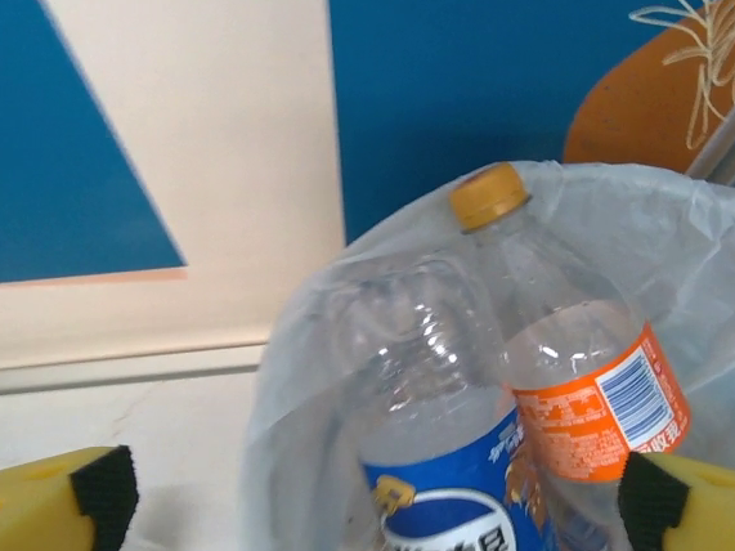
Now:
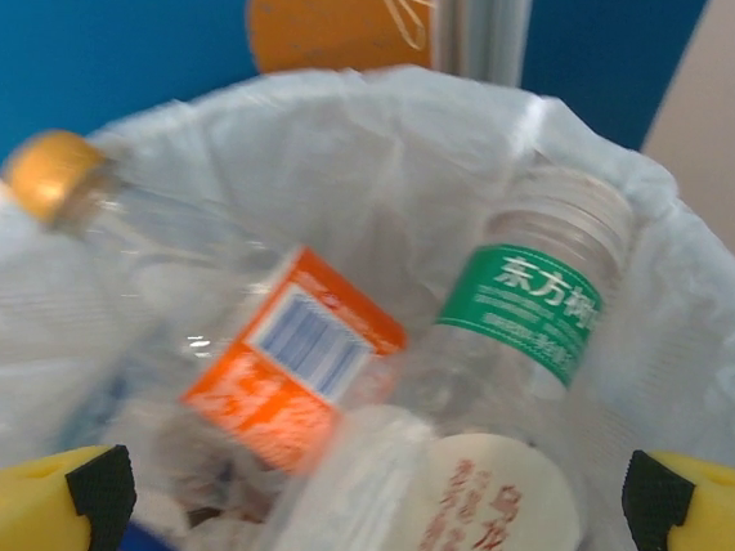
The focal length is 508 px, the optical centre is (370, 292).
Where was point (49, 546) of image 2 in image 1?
on the gripper
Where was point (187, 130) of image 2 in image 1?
[558, 180]
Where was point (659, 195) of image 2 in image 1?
out of view
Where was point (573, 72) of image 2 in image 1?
out of view
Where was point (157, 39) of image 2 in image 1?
[516, 85]
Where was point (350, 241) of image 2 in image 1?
hidden
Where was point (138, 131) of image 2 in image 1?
[524, 169]
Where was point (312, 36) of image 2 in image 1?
[620, 115]
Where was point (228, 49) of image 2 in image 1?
[557, 106]
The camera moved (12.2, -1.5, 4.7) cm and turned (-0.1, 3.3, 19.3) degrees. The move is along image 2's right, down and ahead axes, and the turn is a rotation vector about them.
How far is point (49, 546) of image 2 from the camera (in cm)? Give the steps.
Match in image 1: it moves with the camera, so can't triangulate
Depth by eye ≈ 7.2 cm
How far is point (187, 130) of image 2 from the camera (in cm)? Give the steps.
Match in image 1: (558, 180)
Lens distortion: small
Without the rotation = (558, 180) rotated by (0.1, -3.3, -19.3) degrees = (479, 131)
Parallax in x = 479 − 187 = 292 px
Pixels from centre = 479 − 370 = 109 px
Depth = (focal length × move right − pixels from centre × move ahead) / parallax = (508 × 12.2 − 109 × 4.7) / 292 = (6197.6 − 512.3) / 292 = 5685.3 / 292 = 19.5 cm
